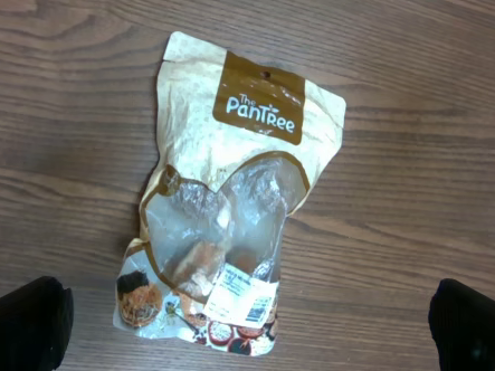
**Question:** Looking at the white barcode sticker at pixel x=241, y=297, how wide is it? Report lengths in cm.
**Answer:** 4.4 centimeters.

**Question:** how far away is the white barcode sticker at pixel x=241, y=297 from the camera in this shot
Report lengths in cm.
**Answer:** 26.6 centimeters.

